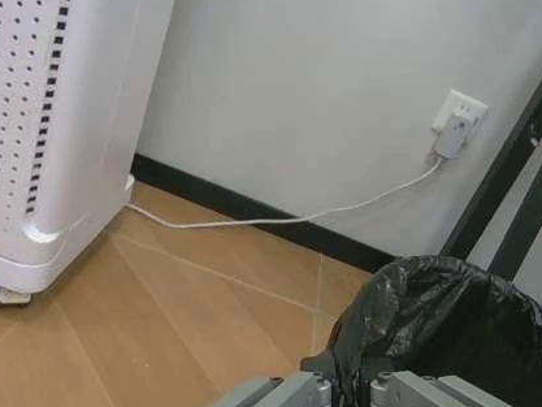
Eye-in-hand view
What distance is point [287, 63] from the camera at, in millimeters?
1006 millimeters or so.

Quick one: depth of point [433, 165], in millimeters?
It's 1038 millimeters away.

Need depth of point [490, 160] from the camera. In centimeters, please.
I'd estimate 102 centimeters.

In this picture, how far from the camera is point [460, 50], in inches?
I'd say 37 inches.

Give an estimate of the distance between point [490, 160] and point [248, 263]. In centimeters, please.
~53 centimeters

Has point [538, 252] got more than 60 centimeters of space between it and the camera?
Yes

